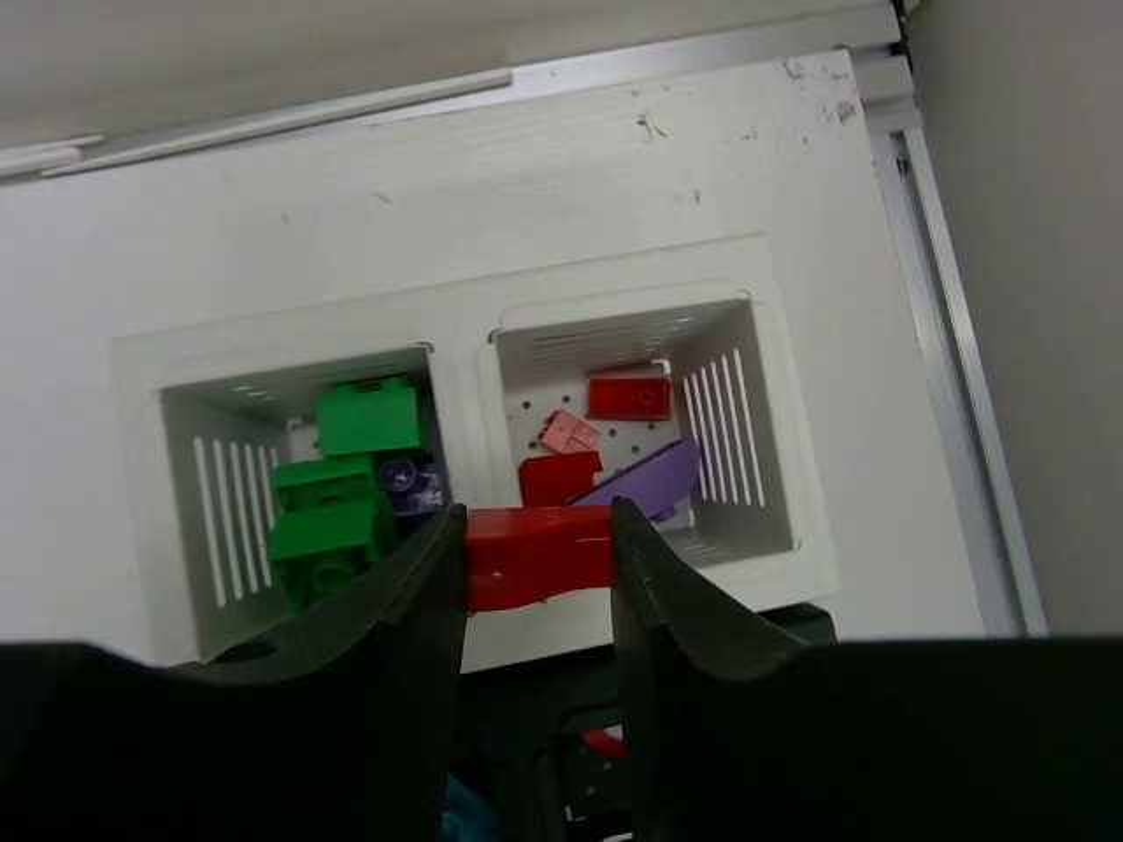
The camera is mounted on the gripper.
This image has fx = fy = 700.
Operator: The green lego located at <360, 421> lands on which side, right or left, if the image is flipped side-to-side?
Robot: right
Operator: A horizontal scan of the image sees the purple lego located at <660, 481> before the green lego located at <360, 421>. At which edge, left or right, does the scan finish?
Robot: left
